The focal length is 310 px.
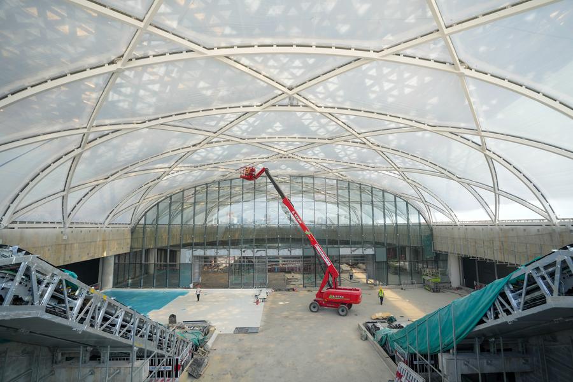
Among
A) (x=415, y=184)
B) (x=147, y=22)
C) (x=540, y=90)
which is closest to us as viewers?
(x=147, y=22)

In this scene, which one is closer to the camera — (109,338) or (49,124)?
(109,338)

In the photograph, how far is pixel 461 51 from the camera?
37.1 feet

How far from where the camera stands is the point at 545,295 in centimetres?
735

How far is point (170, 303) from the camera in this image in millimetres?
27812

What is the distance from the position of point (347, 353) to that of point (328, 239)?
19.4 metres

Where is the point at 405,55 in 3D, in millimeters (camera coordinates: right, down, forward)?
(4625, -5266, 12023)

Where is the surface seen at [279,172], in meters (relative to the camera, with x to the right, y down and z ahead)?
(-0.76, -2.06, 35.22)

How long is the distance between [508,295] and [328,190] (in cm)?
2804

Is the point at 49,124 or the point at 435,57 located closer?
the point at 435,57

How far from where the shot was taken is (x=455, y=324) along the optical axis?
10.7 m

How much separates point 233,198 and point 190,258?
8338mm

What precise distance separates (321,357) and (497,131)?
14675 millimetres

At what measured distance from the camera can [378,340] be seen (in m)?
17.1

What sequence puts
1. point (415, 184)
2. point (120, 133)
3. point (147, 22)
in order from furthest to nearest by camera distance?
point (415, 184) > point (120, 133) > point (147, 22)

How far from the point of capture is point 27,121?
42.8 feet

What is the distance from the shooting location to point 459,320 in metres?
10.5

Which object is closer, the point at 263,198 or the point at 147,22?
the point at 147,22

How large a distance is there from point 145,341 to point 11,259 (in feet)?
22.8

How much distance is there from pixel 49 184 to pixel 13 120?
8583 mm

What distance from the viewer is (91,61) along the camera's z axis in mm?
11203

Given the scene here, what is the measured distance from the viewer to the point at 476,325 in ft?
33.2

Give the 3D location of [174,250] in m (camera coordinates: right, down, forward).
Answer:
(-12.67, 6.75, 35.19)
